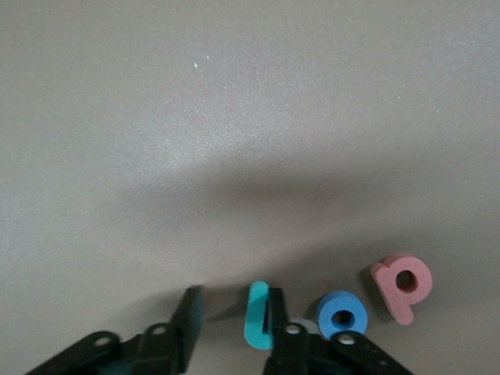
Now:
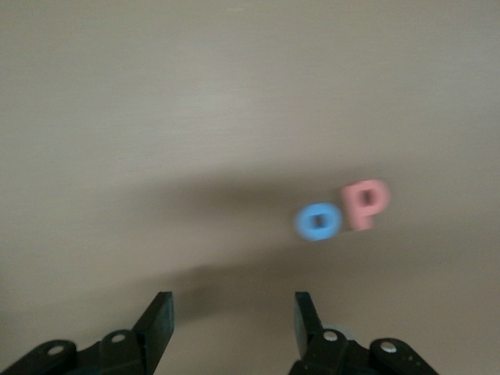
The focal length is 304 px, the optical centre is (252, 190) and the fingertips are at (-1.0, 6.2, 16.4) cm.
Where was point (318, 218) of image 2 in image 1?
[342, 313]
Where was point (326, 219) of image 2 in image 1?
[352, 315]
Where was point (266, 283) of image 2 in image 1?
out of view
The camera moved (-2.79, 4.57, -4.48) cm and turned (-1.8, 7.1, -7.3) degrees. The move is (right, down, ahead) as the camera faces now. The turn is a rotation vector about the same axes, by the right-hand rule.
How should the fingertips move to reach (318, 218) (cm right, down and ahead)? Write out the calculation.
In image 1: (342, 313)
Lens distortion: small
Without the rotation = (342, 313) rotated by (1.8, -7.1, 7.3) degrees = (287, 307)
Disparity in y = 307 - 218 = 89 px
Pixels from centre = 307 - 190 = 117 px
Depth = (focal length * move down - pixels from centre * move ahead) / disparity = (304 * 4.57 - 117 * (-4.48)) / 89 = (1389.28 - (-524.16)) / 89 = 1913.44 / 89 = 21.5 cm
Right of the camera = (x - centre x) * depth / focal length = (318 - 252) * 21.5 / 304 = 4.7 cm
Down from the camera = (y - centre y) * depth / focal length = (218 - 190) * 21.5 / 304 = 2.0 cm
Offset = (right, down, depth) - fingertips = (4.7, 2.0, 21.5) - (-1.0, 6.2, 16.4) = (5.7, -4.2, 5.1) cm
If I closed now, would that point be between the fingertips? no
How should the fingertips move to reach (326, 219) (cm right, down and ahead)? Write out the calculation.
In image 1: (352, 315)
Lens distortion: small
Without the rotation = (352, 315) rotated by (1.8, -7.1, 7.3) degrees = (296, 309)
Disparity in y = 309 - 219 = 90 px
Pixels from centre = 309 - 190 = 119 px
Depth = (focal length * move down - pixels from centre * move ahead) / disparity = (304 * 4.57 - 119 * (-4.48)) / 90 = (1389.28 - (-533.12)) / 90 = 1922.4 / 90 = 21.4 cm
Right of the camera = (x - centre x) * depth / focal length = (326 - 252) * 21.4 / 304 = 5.2 cm
Down from the camera = (y - centre y) * depth / focal length = (219 - 190) * 21.4 / 304 = 2.0 cm
Offset = (right, down, depth) - fingertips = (5.2, 2.0, 21.4) - (-1.0, 6.2, 16.4) = (6.2, -4.2, 5.0) cm
If I closed now, would that point be between the fingertips? no
